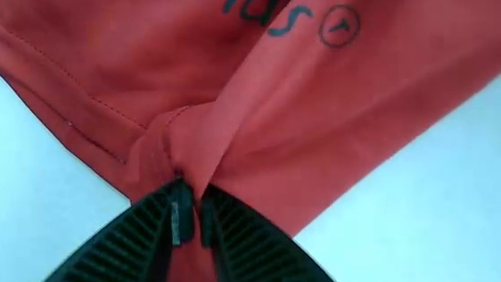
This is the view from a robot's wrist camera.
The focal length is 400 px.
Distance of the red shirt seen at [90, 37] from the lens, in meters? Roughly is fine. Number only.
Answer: 0.17
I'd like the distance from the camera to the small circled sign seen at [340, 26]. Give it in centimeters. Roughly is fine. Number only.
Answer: 14
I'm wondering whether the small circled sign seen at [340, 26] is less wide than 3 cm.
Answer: yes
